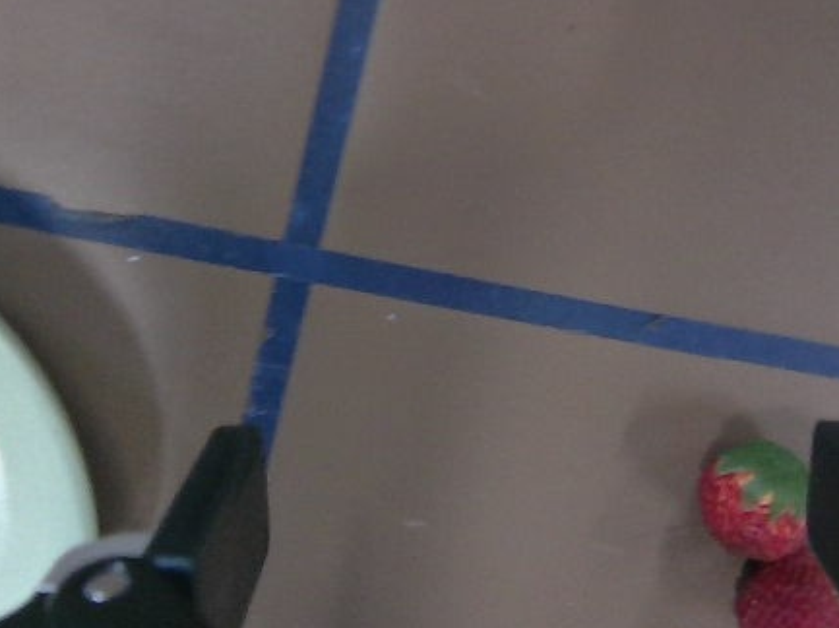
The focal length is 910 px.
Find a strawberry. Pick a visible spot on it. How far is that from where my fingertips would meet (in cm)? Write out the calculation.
Where the fingertips would meet: at (533, 448), depth ~ 15.9 cm
Strawberry: at (752, 491), depth ~ 24.8 cm
Ahead = object depth - fingertip depth = 24.8 - 15.9 = 8.9 cm
Right of the fingertips ~ 6.6 cm
Down from the fingertips ~ 3.3 cm
Distance = sqrt(ahead**2 + right**2 + down**2) = sqrt(8.9**2 + 6.6**2 + 3.3**2) = 11.6 cm
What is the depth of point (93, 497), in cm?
25.1
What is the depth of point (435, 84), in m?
0.23
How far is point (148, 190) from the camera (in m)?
0.23
